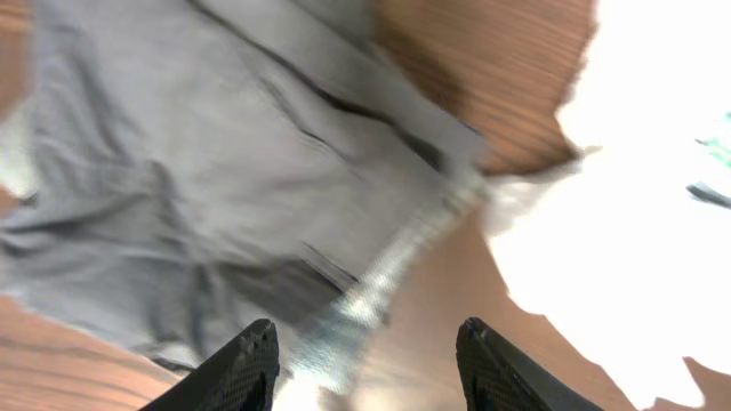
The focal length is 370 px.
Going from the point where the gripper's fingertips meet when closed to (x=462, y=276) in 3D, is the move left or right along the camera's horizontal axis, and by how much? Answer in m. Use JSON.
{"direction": "right", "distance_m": 0.081}

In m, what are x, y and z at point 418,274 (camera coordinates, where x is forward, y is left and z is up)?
(0.315, -0.042, -0.058)

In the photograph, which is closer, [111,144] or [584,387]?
[111,144]

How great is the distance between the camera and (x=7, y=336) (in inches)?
11.91

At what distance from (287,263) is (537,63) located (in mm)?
255

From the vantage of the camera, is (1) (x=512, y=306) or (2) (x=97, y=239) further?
(1) (x=512, y=306)

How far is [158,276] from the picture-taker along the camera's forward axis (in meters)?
0.248

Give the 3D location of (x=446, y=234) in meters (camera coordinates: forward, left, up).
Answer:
(0.312, -0.065, -0.024)

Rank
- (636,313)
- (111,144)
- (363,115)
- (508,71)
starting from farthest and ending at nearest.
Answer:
1. (636,313)
2. (508,71)
3. (111,144)
4. (363,115)

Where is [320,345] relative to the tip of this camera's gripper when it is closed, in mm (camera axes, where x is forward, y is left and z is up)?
(145, 30, -57)

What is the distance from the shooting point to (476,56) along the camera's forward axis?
11.83 inches

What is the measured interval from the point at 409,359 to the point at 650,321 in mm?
220

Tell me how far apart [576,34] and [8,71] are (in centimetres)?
45.0

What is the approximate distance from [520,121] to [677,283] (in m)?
0.206

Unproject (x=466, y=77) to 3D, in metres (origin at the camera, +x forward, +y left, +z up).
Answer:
(0.301, -0.080, 0.105)

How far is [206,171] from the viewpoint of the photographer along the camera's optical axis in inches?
9.19

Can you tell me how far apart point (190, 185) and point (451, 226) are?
201 mm

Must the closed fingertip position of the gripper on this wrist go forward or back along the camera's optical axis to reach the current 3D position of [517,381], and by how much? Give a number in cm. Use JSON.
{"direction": "back", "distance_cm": 3.4}

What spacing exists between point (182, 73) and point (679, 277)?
42.5cm

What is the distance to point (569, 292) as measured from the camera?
0.323 m

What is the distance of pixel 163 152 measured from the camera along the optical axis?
22.6 cm

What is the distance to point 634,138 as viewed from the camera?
0.313m

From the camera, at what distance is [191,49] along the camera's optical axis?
0.685ft

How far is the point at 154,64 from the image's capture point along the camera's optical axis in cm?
21.1

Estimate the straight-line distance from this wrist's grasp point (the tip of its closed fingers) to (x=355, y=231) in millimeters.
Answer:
152

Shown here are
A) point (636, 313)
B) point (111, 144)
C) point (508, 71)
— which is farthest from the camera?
point (636, 313)

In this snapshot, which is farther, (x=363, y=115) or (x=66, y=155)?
(x=66, y=155)
